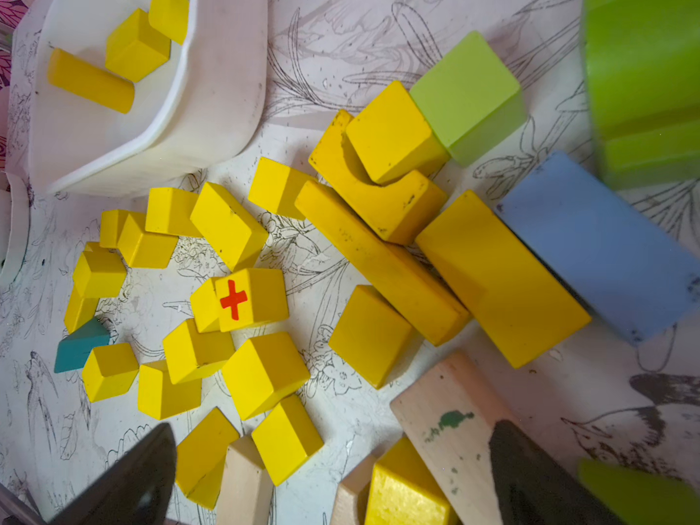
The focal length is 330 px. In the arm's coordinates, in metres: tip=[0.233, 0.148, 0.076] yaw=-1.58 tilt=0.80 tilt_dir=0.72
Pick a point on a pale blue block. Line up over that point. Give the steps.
Pale blue block: at (625, 267)
Going straight down, the gripper lands at: (394, 403)
Gap right in the picture ≈ 0.073 m
Gap up in the picture ≈ 0.049 m
Picture right, in the arm's axes = (cos(yaw), sin(yaw)) = (cos(-1.58), sin(-1.58)) = (-0.009, -1.000)
Picture up, in the arm's axes = (-sin(yaw), cos(yaw)) = (1.000, -0.009)
Move = gap right × picture right + gap up × picture up = 0.073 × (-0.009, -1.000) + 0.049 × (1.000, -0.009) = (0.048, -0.073) m
Goal = tip + move = (0.233, 0.148) + (0.048, -0.073) = (0.281, 0.075) m
Length of the move = √(0.048² + (-0.073)²) = 0.087 m
Lined up before the move (within 0.02 m)? 0.087 ≥ 0.02, so no
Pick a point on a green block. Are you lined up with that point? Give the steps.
Green block: at (469, 93)
Going straight down, the gripper lands at: (394, 403)
Gap right in the picture ≈ 0.031 m
Gap up in the picture ≈ 0.108 m
Picture right, in the arm's axes = (cos(yaw), sin(yaw)) = (cos(-1.58), sin(-1.58)) = (-0.009, -1.000)
Picture up, in the arm's axes = (-sin(yaw), cos(yaw)) = (1.000, -0.009)
Move = gap right × picture right + gap up × picture up = 0.031 × (-0.009, -1.000) + 0.108 × (1.000, -0.009) = (0.108, -0.032) m
Goal = tip + move = (0.233, 0.148) + (0.108, -0.032) = (0.341, 0.116) m
Length of the move = √(0.108² + (-0.032)²) = 0.113 m
Lined up (within 0.02 m)? 0.113 ≥ 0.02, so no
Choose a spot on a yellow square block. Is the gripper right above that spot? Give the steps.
Yellow square block: at (286, 436)
Going straight down, the gripper lands at: (394, 403)
Gap right in the picture ≈ -0.069 m
Gap up in the picture ≈ -0.032 m
Picture right, in the arm's axes = (cos(yaw), sin(yaw)) = (cos(-1.58), sin(-1.58)) = (-0.009, -1.000)
Picture up, in the arm's axes = (-sin(yaw), cos(yaw)) = (1.000, -0.009)
Move = gap right × picture right + gap up × picture up = -0.069 × (-0.009, -1.000) + (-0.032) × (1.000, -0.009) = (-0.031, 0.069) m
Goal = tip + move = (0.233, 0.148) + (-0.031, 0.069) = (0.202, 0.217) m
Length of the move = √((-0.031)² + 0.069²) = 0.076 m
Lined up (within 0.02 m)? 0.076 ≥ 0.02, so no
